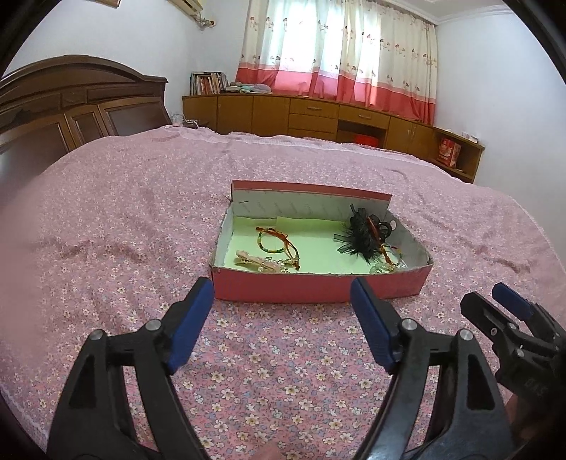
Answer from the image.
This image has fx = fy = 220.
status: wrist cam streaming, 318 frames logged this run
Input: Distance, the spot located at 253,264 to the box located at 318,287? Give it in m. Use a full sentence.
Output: The vector from the spot located at 253,264 to the box located at 318,287 has a length of 0.095 m.
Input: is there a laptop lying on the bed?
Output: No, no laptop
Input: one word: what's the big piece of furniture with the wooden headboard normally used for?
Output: Sleeping
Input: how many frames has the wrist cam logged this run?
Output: 318 frames
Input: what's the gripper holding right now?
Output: Nothing
